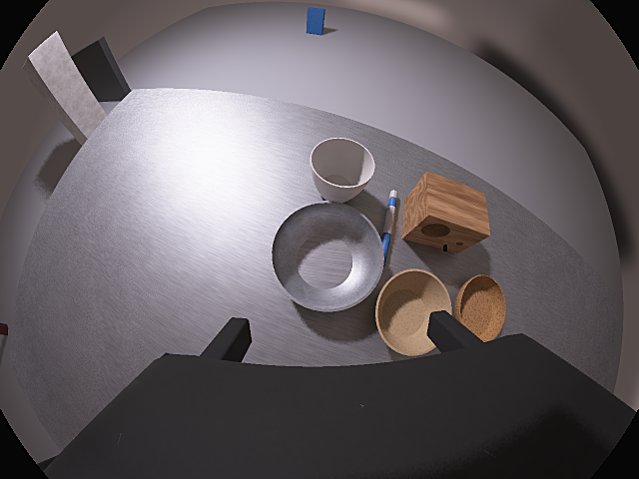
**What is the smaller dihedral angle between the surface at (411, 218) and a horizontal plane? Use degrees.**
90

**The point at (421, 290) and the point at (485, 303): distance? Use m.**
0.118

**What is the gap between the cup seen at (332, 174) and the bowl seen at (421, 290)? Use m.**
0.096

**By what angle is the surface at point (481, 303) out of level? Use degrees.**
0

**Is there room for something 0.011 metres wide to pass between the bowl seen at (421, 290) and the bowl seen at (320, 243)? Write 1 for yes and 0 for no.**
0

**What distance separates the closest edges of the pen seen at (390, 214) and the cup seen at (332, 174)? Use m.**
0.044

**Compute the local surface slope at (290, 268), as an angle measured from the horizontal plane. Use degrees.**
35

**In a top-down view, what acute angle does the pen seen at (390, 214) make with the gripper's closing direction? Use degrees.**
72

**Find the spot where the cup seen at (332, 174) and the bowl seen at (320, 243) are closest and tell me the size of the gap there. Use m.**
0.007

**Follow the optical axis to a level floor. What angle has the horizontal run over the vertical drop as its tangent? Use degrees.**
20

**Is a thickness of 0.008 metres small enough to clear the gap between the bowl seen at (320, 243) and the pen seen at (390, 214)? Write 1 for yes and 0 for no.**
1

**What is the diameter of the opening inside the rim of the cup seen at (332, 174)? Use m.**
0.068

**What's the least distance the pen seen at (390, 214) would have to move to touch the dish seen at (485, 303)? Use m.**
0.103

